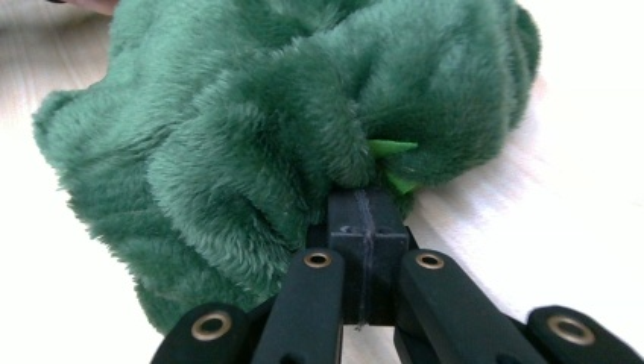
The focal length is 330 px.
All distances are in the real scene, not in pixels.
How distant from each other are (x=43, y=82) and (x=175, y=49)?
0.166m

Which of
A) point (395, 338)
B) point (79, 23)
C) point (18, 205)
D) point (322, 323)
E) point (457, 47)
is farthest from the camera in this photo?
point (79, 23)

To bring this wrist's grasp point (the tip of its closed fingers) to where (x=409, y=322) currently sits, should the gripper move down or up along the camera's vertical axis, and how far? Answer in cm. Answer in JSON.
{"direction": "down", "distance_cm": 2.3}

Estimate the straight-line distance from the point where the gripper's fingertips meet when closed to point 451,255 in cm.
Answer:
4.1

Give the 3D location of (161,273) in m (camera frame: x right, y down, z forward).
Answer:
(-0.043, 0.025, 0.088)

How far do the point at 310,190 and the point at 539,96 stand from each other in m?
0.108

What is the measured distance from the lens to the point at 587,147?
0.396ft

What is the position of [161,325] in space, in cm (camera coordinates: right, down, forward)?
(-4.6, 4.1, 9.4)

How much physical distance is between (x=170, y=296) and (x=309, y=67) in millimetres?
71

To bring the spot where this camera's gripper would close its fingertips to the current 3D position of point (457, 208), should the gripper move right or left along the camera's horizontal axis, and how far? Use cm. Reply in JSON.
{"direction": "right", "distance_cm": 4.1}

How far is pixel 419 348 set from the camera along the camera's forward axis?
6.7 centimetres

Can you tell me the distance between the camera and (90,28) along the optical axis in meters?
0.222

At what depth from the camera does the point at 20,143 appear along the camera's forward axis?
0.182 metres

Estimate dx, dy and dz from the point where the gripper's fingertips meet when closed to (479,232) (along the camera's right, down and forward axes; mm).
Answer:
(46, 11, 2)

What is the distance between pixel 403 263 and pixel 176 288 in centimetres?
6.1

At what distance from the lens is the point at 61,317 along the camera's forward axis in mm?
130

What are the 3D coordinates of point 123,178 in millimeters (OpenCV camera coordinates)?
(-52, -1, 87)

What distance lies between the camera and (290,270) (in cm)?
6.6

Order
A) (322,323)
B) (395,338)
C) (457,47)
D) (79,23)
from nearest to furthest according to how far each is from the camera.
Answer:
(322,323)
(395,338)
(457,47)
(79,23)

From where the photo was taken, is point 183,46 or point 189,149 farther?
point 183,46

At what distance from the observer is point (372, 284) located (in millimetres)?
77

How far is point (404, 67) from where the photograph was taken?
0.100 metres

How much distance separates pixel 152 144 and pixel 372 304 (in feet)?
0.223

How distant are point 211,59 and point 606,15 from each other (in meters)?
0.169

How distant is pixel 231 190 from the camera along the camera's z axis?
8.3 cm
